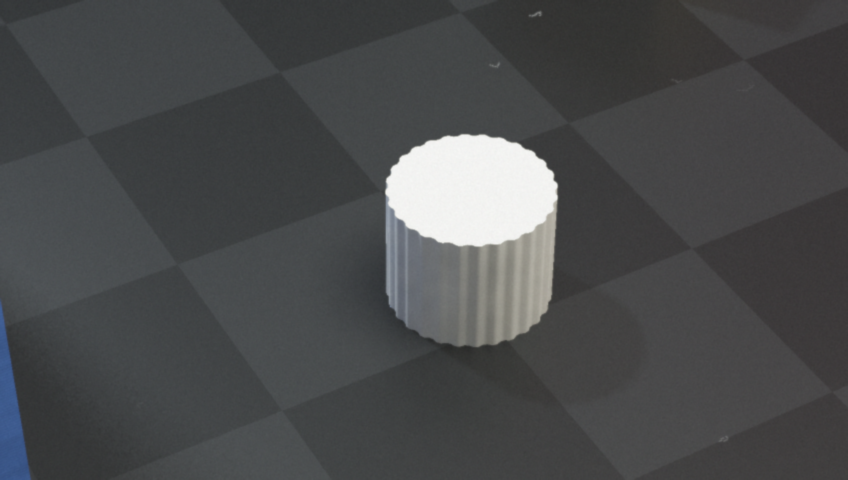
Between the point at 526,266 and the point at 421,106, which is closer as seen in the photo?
the point at 526,266

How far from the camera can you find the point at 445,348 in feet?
1.441

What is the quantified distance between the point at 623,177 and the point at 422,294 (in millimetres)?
67

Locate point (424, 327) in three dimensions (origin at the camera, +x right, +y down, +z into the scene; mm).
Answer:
(0, 17, 440)

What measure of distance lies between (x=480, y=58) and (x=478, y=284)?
9.7 centimetres

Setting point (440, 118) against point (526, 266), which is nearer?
point (526, 266)

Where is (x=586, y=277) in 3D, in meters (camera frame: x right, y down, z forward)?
(0.034, 0.008, 0.455)

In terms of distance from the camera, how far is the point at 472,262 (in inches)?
16.73

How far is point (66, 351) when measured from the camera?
0.438 meters

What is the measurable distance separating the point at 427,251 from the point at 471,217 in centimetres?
1.1

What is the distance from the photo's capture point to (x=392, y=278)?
0.442 meters

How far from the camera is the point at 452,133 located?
1.608 feet

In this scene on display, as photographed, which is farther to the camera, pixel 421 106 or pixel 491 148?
pixel 421 106

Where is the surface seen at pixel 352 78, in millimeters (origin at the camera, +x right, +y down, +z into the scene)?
(-16, -37, 505)

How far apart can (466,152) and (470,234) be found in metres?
0.025

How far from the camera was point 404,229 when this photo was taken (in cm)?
42.8

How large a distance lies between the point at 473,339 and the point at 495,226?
1.02 inches

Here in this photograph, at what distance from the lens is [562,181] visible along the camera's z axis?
47.8 centimetres

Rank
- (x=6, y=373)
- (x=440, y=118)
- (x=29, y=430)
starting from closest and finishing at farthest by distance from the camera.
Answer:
1. (x=6, y=373)
2. (x=29, y=430)
3. (x=440, y=118)

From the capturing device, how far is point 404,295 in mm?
440

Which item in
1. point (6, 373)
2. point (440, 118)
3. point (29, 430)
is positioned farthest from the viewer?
point (440, 118)

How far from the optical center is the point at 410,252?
430 mm
